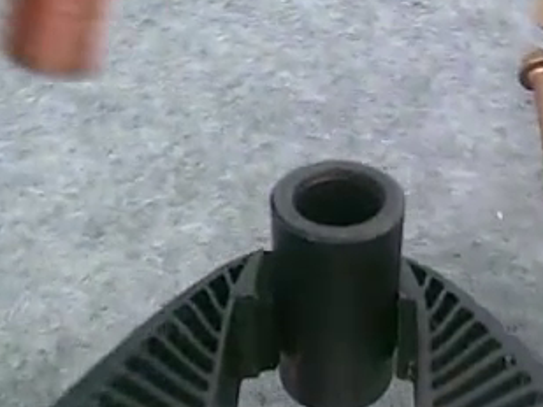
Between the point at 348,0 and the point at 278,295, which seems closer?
the point at 278,295

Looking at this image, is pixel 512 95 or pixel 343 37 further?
pixel 343 37

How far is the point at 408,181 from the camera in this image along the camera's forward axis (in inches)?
11.92

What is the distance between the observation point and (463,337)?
108 mm

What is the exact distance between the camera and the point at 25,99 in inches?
14.03

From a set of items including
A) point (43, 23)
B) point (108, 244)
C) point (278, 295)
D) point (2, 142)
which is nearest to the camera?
point (43, 23)

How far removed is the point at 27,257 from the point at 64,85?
0.289ft

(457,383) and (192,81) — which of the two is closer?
(457,383)

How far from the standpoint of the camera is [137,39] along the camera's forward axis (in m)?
0.370

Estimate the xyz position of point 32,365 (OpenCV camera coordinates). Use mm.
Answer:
(-77, 53, 280)

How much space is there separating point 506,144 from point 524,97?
1.09 inches

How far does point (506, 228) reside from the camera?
284 millimetres

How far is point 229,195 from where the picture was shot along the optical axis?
1.020 ft

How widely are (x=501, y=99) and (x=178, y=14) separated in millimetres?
157

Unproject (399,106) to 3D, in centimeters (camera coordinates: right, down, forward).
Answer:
(5.3, -4.1, 32.6)

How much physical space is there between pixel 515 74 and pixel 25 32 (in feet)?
0.896

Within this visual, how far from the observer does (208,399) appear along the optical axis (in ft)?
0.325

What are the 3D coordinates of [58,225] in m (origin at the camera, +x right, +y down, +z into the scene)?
(-0.079, 0.008, 0.313)

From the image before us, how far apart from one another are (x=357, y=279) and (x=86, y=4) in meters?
0.052

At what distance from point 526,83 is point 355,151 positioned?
78 millimetres

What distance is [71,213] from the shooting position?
0.316 metres

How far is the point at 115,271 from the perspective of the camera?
0.298 metres

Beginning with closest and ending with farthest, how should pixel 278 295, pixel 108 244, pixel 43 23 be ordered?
pixel 43 23 → pixel 278 295 → pixel 108 244
